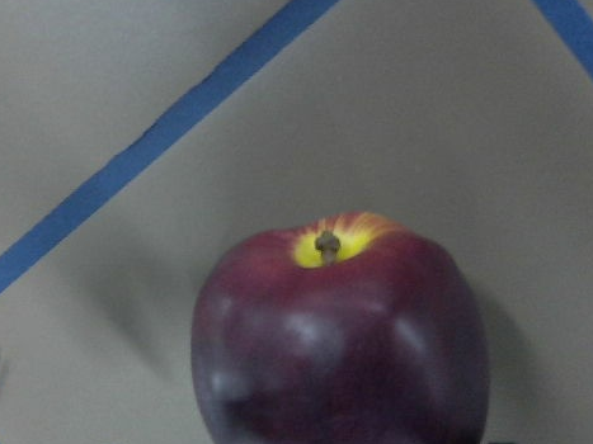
The spot at x=231, y=307 is at a depth of 13.3 centimeters.
The spot at x=363, y=405 is at a depth of 12.2 centimeters.
The spot at x=75, y=353 is at a depth of 19.5 centimeters.
The spot at x=447, y=10 is at a depth of 18.3 centimeters.
The spot at x=211, y=334 is at a depth of 13.5 centimeters.
The spot at x=433, y=321 is at a depth of 12.9 centimeters.
Taking depth into account, the spot at x=211, y=334 and the spot at x=231, y=307 are 0.9 centimeters apart.
